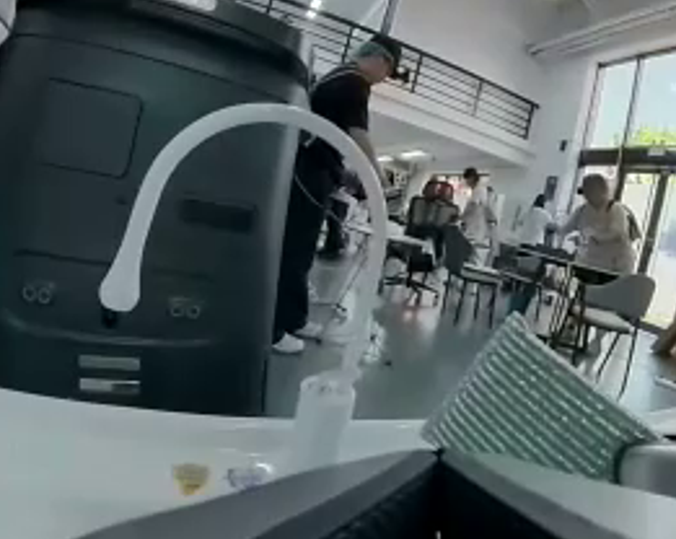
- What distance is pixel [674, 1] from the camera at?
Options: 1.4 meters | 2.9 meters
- 2.9 meters
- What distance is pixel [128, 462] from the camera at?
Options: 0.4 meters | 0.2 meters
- 0.4 meters
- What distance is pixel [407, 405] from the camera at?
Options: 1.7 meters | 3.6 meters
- 1.7 meters
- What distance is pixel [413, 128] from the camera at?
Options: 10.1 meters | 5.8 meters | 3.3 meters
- 5.8 meters
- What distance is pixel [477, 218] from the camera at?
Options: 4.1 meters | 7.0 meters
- 4.1 meters
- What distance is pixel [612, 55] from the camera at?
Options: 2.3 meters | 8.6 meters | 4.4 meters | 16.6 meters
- 4.4 meters
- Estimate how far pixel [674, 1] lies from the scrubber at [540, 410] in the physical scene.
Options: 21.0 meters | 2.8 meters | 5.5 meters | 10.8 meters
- 5.5 meters
